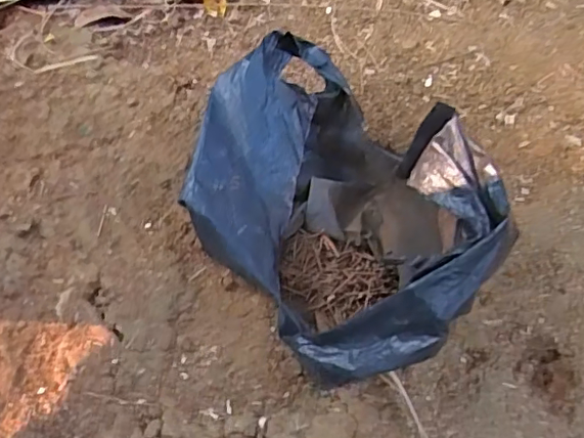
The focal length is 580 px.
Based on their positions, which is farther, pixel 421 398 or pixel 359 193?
pixel 359 193

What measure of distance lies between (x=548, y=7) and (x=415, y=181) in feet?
1.45

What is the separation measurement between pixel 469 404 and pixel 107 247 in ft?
1.03

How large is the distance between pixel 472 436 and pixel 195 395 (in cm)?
20.1

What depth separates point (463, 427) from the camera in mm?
424

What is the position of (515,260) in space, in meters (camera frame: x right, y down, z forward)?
(0.186, 0.035, 0.492)

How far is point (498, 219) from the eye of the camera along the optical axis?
311 mm

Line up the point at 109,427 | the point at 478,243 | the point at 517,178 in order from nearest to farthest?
the point at 478,243, the point at 109,427, the point at 517,178

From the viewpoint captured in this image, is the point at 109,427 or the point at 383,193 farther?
the point at 383,193

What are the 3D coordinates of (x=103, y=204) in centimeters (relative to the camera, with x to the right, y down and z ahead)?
(-16.8, -1.3, 51.4)

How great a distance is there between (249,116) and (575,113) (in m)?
0.33

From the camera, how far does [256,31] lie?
25.54 inches

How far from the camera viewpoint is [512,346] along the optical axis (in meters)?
0.46

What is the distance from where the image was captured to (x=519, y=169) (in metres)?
0.54

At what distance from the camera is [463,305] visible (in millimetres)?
316

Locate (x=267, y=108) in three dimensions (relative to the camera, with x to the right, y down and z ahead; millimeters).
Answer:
(-20, -91, 483)

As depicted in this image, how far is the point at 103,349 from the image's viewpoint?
447mm

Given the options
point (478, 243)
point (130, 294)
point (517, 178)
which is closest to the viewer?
point (478, 243)

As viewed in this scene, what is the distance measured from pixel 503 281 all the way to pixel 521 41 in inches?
11.66

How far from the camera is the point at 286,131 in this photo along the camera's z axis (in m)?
0.48

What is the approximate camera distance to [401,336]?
332mm

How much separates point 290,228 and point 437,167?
15.7 centimetres
